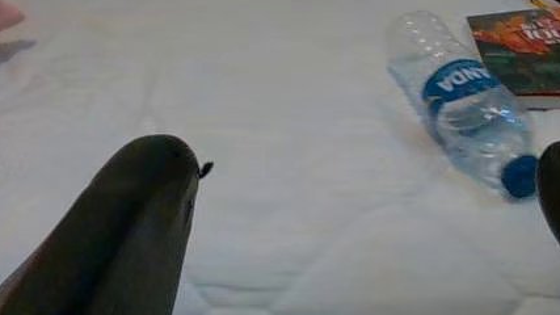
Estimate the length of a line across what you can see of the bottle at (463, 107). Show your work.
True size ≈ 6.6 cm
Edges: (430, 134), (499, 80)
Size in the image = √((499 - 430)² + (134 - 80)²) = 88 px
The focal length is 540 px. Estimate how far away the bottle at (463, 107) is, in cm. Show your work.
Distance from the camera = focal length × true size / size in the image = 540 × 6.6 / 88 = 40.5 cm
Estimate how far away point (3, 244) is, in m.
0.359
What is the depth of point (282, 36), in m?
0.619
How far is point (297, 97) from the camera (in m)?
0.491
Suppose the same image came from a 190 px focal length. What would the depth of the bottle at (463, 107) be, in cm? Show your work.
Distance from the camera = focal length × true size / size in the image = 190 × 6.6 / 88 = 14.2 cm
